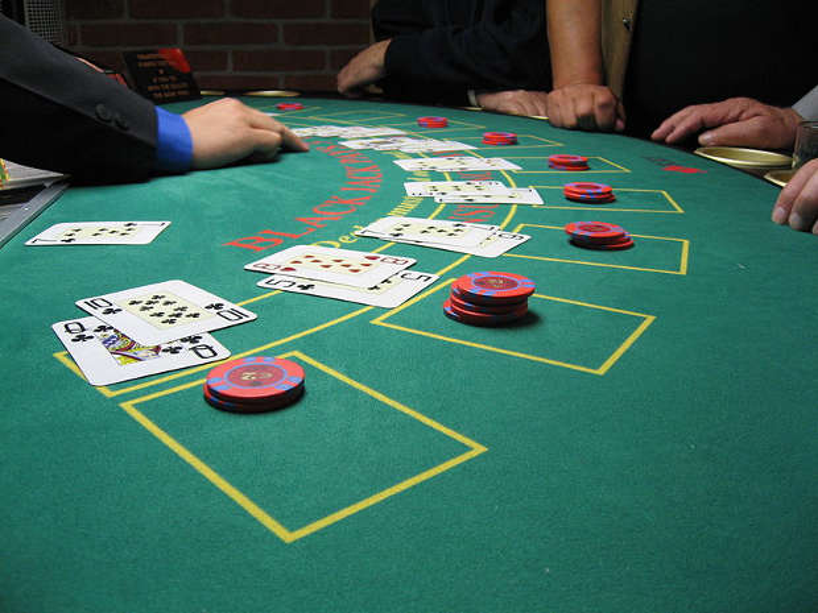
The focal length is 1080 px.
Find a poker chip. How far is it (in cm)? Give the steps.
Position in the image: (255, 384)
Edges: (205, 388), (302, 380)
Size in the image = sqrt((302 - 205)^2 + (388 - 380)^2) = 97 px
Real size: about 4.0 cm
Depth = focal length * real size / size in the image = 1080 * 4.0 / 97 = 44.5 cm
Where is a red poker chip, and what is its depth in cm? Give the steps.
Position in the image: (252, 405)
Edges: (209, 404), (302, 394)
Size in the image = sqrt((302 - 209)^2 + (404 - 394)^2) = 94 px
Real size: about 3.8 cm
Depth = focal length * real size / size in the image = 1080 * 3.8 / 94 = 43.7 cm
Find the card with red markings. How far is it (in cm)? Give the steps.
Position in the image: (333, 265)
Edges: (244, 266), (410, 265)
Size in the image = sqrt((410 - 244)^2 + (266 - 265)^2) = 166 px
Real size: about 8.9 cm
Depth = focal length * real size / size in the image = 1080 * 8.9 / 166 = 57.9 cm
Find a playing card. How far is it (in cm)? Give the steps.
Position in the image: (360, 295)
Edges: (256, 284), (433, 282)
Size in the image = sqrt((433 - 256)^2 + (284 - 282)^2) = 177 px
Real size: about 9.0 cm
Depth = focal length * real size / size in the image = 1080 * 9.0 / 177 = 54.9 cm
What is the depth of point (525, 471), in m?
0.403
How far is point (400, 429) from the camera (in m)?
0.426
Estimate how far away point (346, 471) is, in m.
0.401
